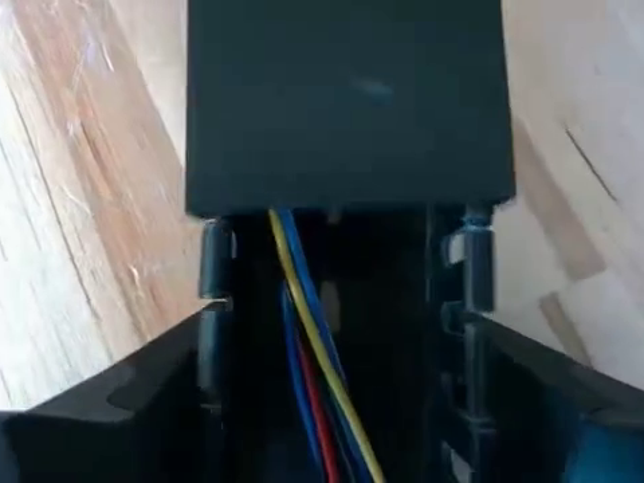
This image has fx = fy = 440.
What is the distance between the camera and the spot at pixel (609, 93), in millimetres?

About 119 millimetres.

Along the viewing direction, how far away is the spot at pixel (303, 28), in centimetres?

About 7.8 centimetres.

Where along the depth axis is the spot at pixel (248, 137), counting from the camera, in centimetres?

About 7.7 centimetres.

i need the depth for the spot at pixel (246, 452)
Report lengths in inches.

About 4.1 inches.

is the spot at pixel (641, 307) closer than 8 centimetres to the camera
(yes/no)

No.

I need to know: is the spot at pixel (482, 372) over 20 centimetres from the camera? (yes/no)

No.

